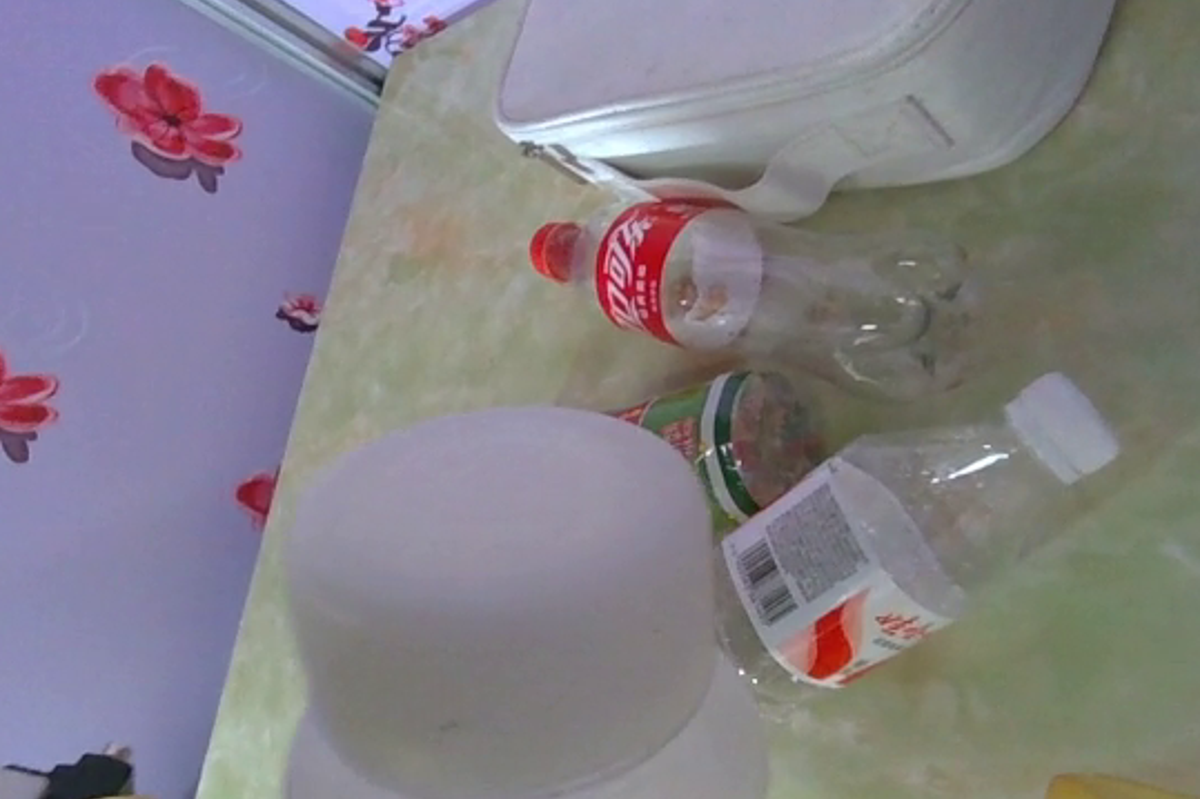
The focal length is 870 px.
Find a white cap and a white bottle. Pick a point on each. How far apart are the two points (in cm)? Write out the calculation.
White cap: at (1054, 419), depth ~ 25.4 cm
White bottle: at (864, 559), depth ~ 26.9 cm
Offset in the image plane ~ 6.7 cm
Depth offset = 26.9 - 25.4 = 1.5 cm
Straight-line distance = sqrt(offset in the image plane**2 + depth offset**2) = sqrt(6.7**2 + 1.5**2) = 6.9 cm
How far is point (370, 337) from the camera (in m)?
0.673
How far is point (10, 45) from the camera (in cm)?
64.7
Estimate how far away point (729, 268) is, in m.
0.355
